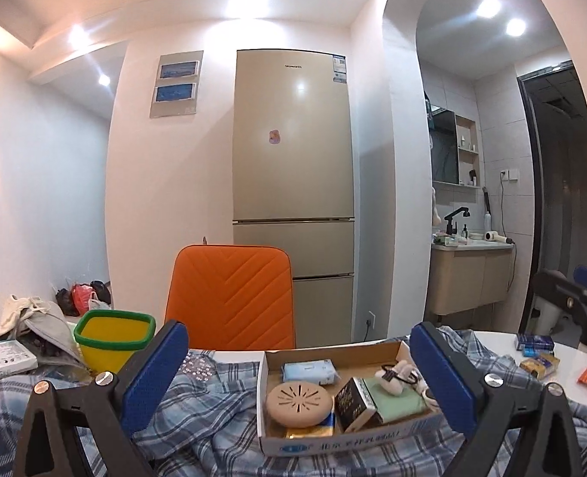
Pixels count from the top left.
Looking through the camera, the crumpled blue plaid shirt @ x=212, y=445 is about 219 millimeters away.
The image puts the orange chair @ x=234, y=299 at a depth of 668 millimeters.
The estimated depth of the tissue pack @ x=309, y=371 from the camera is 356 millimeters.
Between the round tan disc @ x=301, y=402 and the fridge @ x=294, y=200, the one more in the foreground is the round tan disc.
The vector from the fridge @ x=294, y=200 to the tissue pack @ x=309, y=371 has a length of 805 millimeters.
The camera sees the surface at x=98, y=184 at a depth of 2675 millimeters.
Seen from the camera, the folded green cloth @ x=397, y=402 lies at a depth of 265 millimeters.
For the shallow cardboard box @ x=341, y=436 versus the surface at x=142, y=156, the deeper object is the surface at x=142, y=156.
